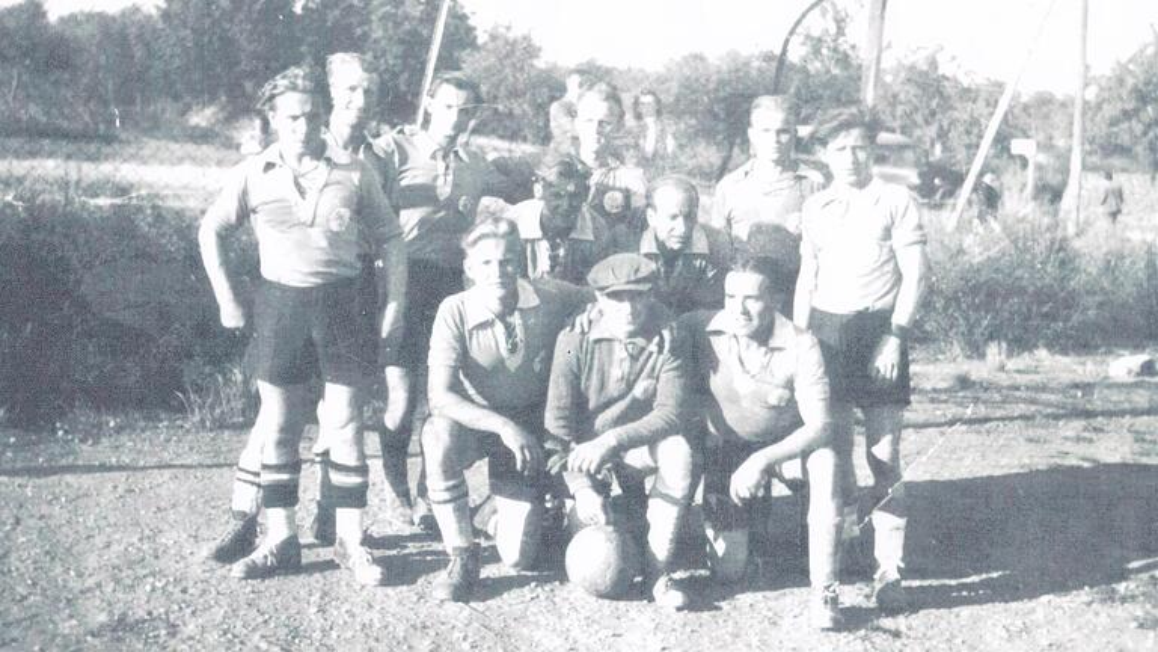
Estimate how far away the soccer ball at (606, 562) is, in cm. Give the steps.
Endpoints: (601, 524), (601, 599)
Actual size ≈ 29.7 cm
Size in pixels = 599 - 524 = 75 px
Focal length ≈ 1200 px
Depth = focal length * actual size / size in pixels = 1200 * 29.7 / 75 = 475.2 cm
